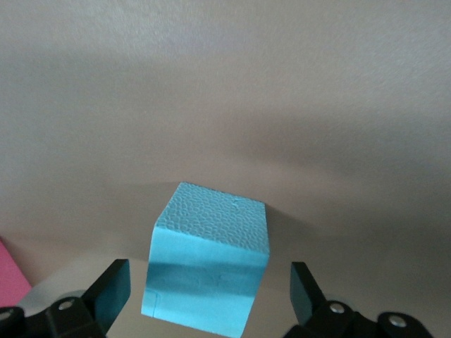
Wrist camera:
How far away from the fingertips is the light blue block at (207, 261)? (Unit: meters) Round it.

Around 0.03 m, I'd say.

